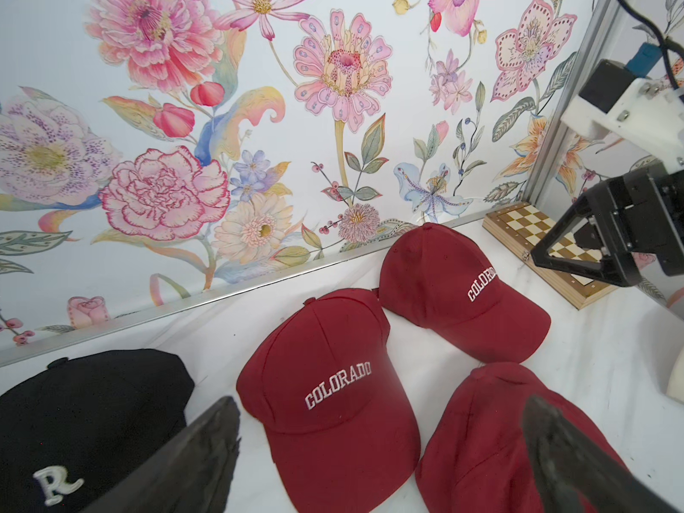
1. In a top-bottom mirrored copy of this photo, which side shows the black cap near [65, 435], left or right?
left
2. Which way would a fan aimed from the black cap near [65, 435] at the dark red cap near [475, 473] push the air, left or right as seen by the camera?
right
